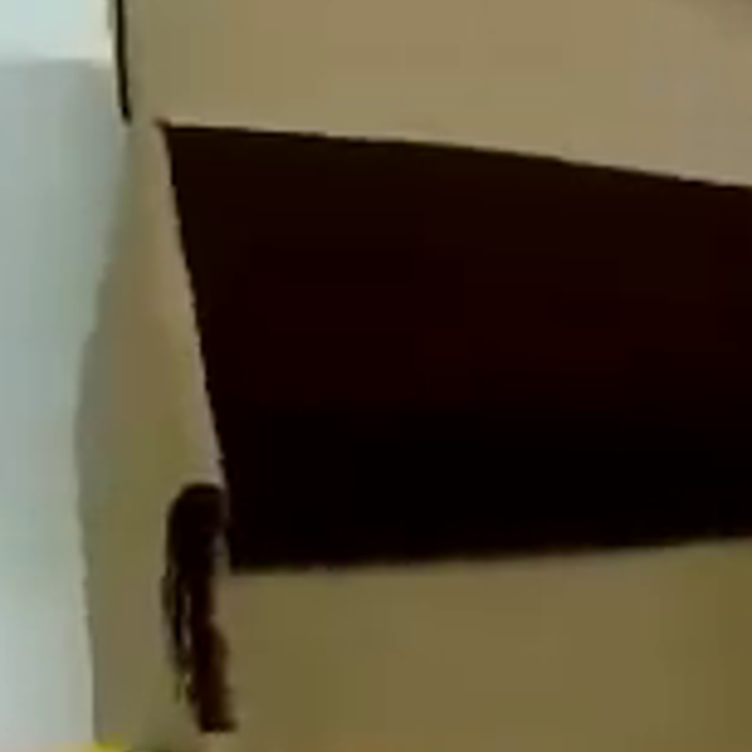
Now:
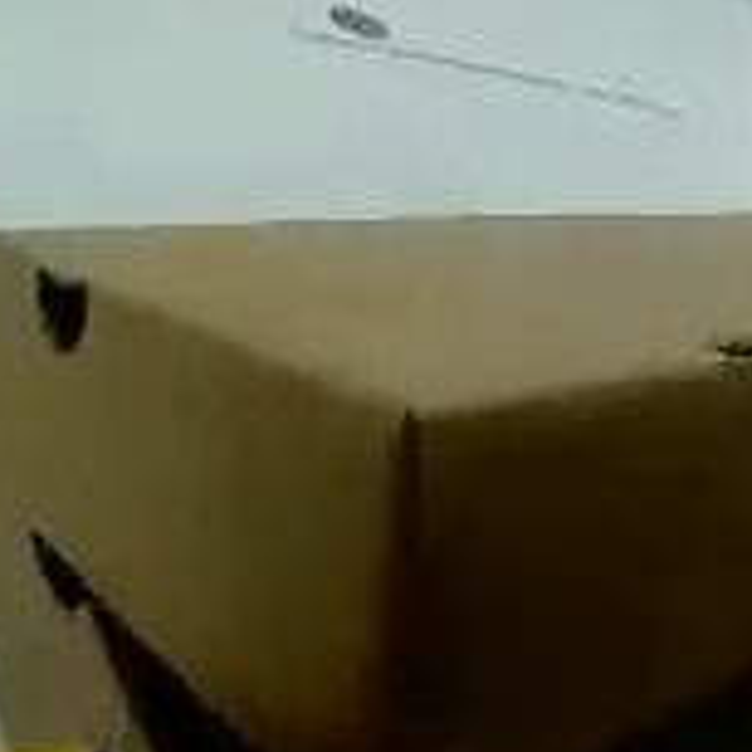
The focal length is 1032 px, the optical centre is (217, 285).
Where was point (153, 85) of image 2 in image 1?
out of view
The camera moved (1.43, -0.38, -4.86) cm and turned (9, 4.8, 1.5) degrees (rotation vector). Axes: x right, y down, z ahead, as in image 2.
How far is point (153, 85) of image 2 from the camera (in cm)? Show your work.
Same point in image 1: out of view, so can't triangulate
Estimated depth: about 48.6 cm
